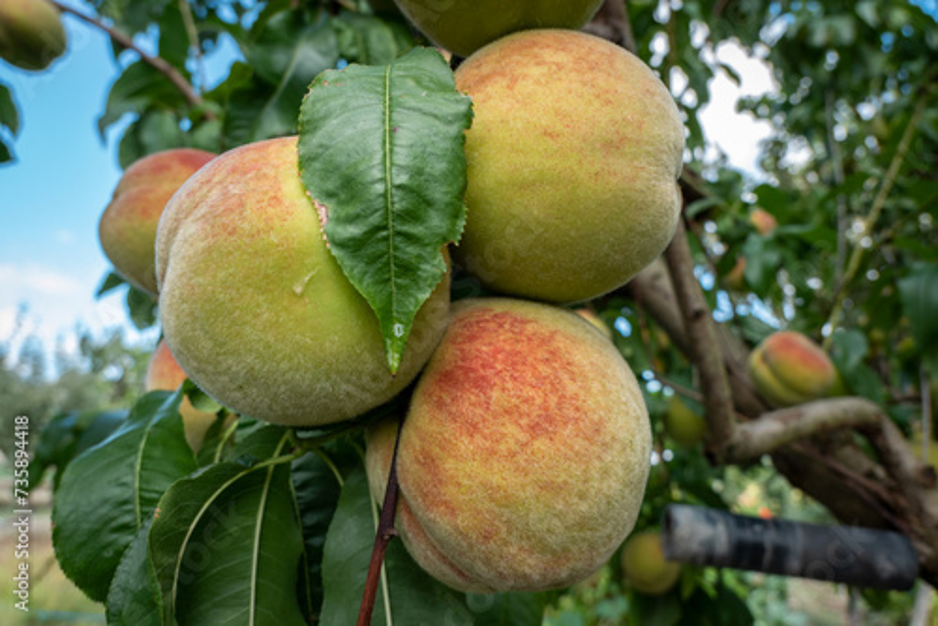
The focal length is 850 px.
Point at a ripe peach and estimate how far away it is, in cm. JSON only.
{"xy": [516, 448], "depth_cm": 21.5}
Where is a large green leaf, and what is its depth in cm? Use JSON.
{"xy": [387, 180], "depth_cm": 20.4}
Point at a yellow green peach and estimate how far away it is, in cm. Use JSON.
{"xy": [272, 298], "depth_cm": 20.8}
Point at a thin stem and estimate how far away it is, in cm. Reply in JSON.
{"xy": [873, 220], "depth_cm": 62.4}
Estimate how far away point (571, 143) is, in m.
0.22
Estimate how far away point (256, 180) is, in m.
0.21
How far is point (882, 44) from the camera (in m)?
0.87
